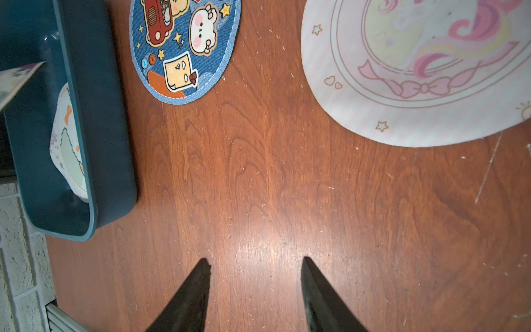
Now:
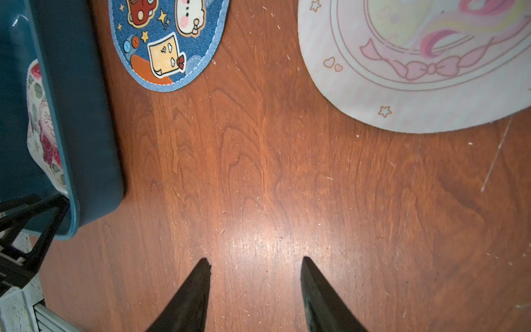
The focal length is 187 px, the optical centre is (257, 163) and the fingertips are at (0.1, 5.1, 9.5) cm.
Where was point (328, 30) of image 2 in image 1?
[328, 52]
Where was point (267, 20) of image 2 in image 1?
[273, 42]
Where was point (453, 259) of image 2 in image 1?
[451, 268]
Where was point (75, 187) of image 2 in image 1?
[94, 191]
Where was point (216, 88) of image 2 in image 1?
[225, 102]
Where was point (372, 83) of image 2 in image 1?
[369, 100]
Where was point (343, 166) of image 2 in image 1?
[343, 177]
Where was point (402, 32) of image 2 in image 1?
[397, 55]
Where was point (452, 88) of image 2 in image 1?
[445, 105]
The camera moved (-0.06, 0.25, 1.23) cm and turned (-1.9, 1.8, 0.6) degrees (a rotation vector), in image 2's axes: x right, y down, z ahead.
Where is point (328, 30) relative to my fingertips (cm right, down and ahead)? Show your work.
In image 1: (328, 52)
Lens distortion: small
With the camera's turn undone = (328, 52) rotated by (1.9, -1.8, -0.6) degrees = (322, 44)
Parallax in y = 44 - 30 = 14 px
Pixels from centre = 44 - 163 = -119 px
Depth = (focal length · move down - pixels from centre · move ahead) / parallax = (187 · 0.25 - (-119) · 1.23) / 14 = (46.75 - (-146.37)) / 14 = 193.12 / 14 = 13.8 cm
Right of the camera ≈ 5.3 cm
Down from the camera ≈ -9.2 cm
From the fingertips = (right, down, depth) - fingertips = (5.3, -9.2, 13.8) - (0.1, 5.1, 9.5) = (5.2, -14.3, 4.3) cm
Is that point where the fingertips would close? no
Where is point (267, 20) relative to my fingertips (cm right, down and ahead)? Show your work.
In image 1: (273, 42)
Lens distortion: small
With the camera's turn undone = (273, 42) rotated by (1.9, -1.8, -0.6) degrees = (266, 33)
Parallax in y = 33 - 20 = 13 px
Pixels from centre = 33 - 163 = -130 px
Depth = (focal length · move down - pixels from centre · move ahead) / parallax = (187 · 0.25 - (-130) · 1.23) / 13 = (46.75 - (-159.9)) / 13 = 206.65 / 13 = 15.9 cm
Right of the camera ≈ 0.9 cm
Down from the camera ≈ -11.4 cm
From the fingertips = (right, down, depth) - fingertips = (0.9, -11.4, 15.9) - (0.1, 5.1, 9.5) = (0.8, -16.5, 6.4) cm
Is that point where the fingertips would close? no
